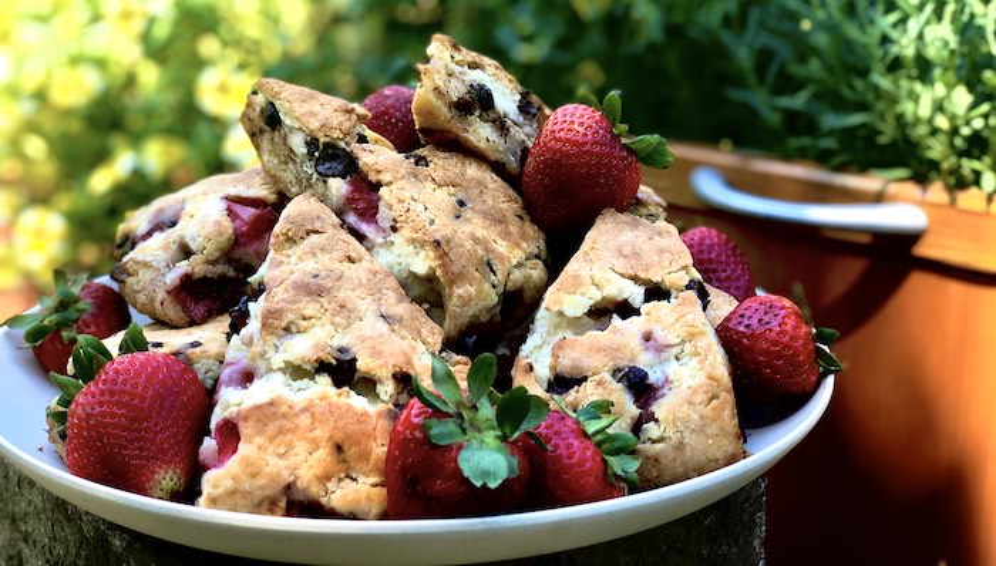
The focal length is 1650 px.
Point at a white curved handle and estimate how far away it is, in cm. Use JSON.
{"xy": [810, 212], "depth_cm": 76.0}
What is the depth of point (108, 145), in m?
1.085
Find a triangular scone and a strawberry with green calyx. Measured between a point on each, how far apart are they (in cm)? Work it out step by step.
Triangular scone: at (313, 377), depth: about 52.0 cm
Strawberry with green calyx: at (131, 418), depth: about 51.2 cm
Difference in the image plane: about 5.7 cm
Depth difference = 52.0 - 51.2 = 0.8 cm
Straight-line distance = sqrt(difference in the image plane^2 + depth difference^2) = sqrt(5.7^2 + 0.8^2) = 5.8 cm
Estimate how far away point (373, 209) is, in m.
0.569
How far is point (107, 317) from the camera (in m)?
0.627
